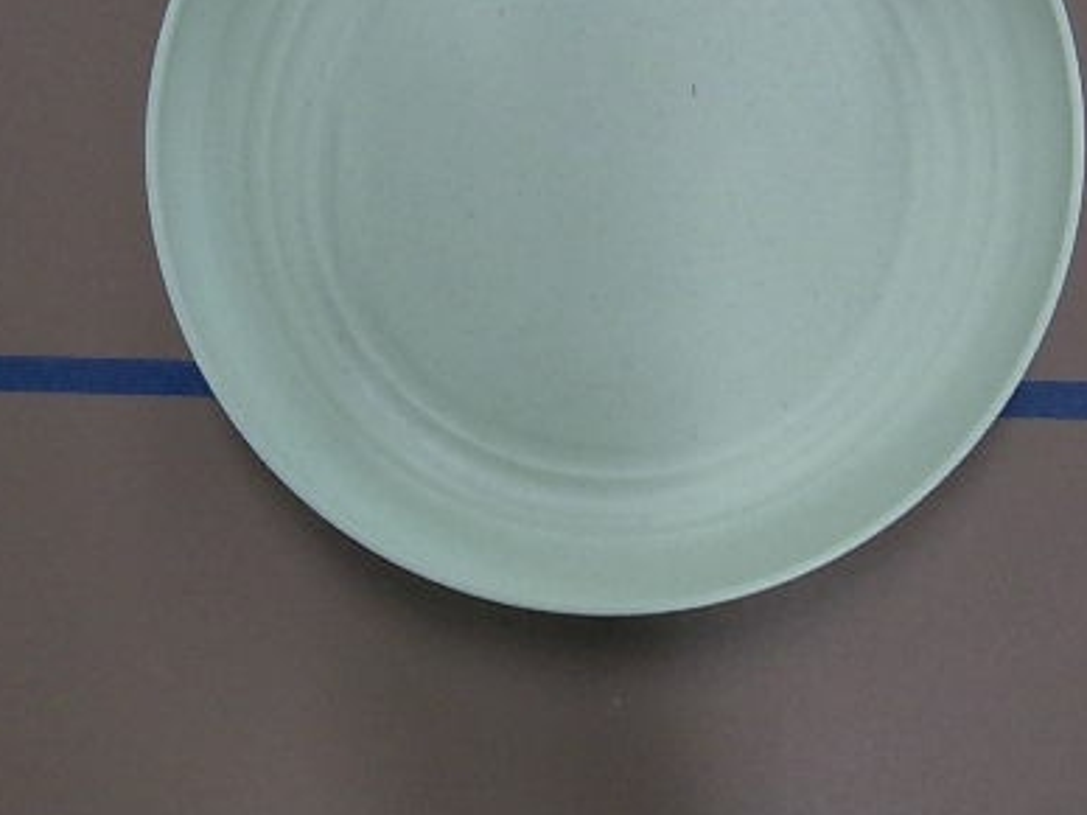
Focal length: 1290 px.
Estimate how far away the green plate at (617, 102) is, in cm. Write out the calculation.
True size ≈ 22.9 cm
Opposite edges: (149, 158), (1079, 158)
Apparent size = 1079 - 149 = 930 px
Depth = focal length · true size / apparent size = 1290 · 22.9 / 930 = 31.8 cm
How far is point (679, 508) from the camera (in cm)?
33.9
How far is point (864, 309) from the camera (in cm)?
34.1
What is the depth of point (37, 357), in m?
0.357
